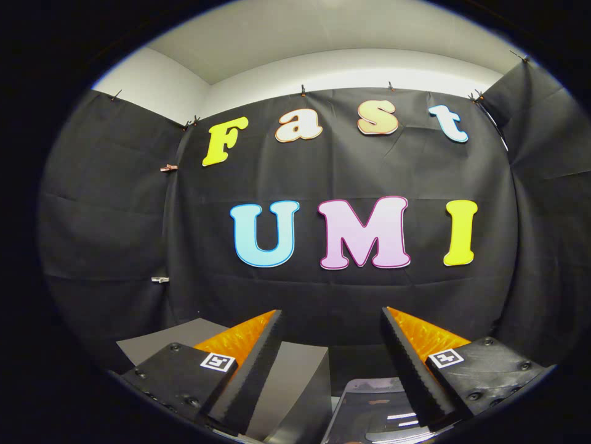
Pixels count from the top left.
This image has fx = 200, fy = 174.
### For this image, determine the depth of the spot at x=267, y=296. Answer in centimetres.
The depth is 86.0 cm.

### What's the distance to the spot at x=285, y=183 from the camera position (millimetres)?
902 mm, roughly.

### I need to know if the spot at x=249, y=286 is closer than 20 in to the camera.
no

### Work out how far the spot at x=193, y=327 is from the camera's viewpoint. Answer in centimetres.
Looks like 44.9 cm.

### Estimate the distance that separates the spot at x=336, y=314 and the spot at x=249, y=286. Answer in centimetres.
They're about 42.0 cm apart.

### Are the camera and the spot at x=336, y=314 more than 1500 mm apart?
no

